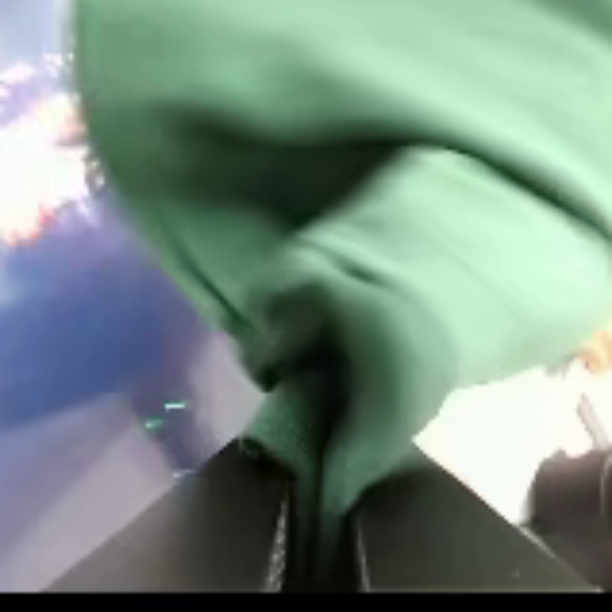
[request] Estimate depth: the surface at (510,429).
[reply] 82.9 centimetres.
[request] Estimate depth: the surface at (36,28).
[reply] 53.2 centimetres.
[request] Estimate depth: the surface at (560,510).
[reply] 77.2 centimetres.
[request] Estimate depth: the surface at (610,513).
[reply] 74.4 centimetres.
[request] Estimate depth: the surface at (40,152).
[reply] 51.9 centimetres.
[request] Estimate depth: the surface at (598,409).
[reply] 92.9 centimetres.
